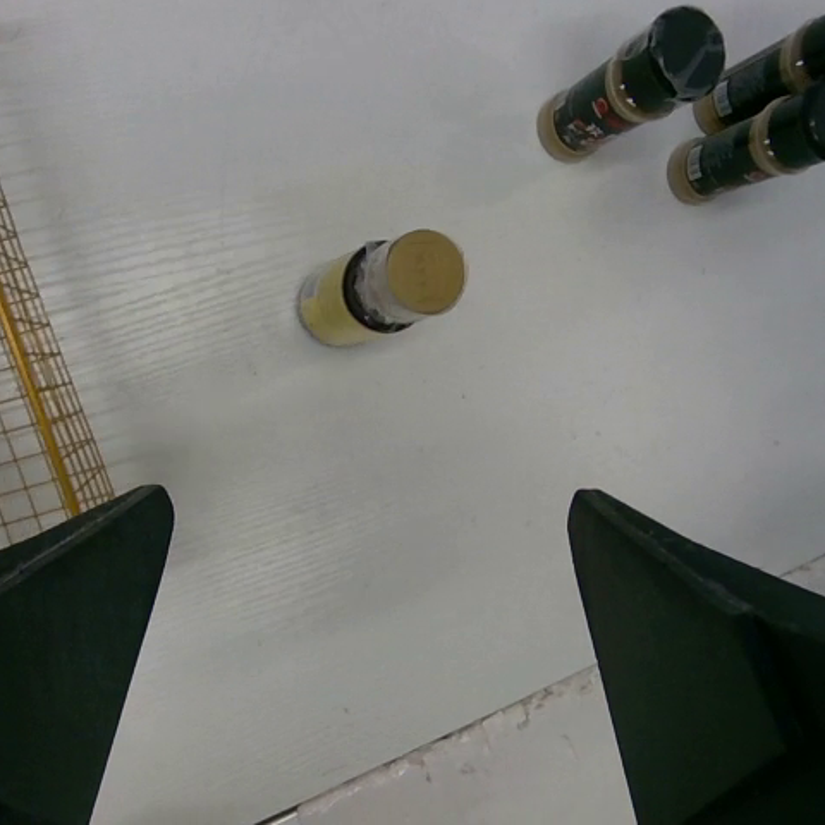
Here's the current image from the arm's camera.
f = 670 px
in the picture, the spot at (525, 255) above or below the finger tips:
Above.
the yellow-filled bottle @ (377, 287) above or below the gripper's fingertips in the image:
Above.
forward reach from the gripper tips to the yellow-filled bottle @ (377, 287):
3.8 in.
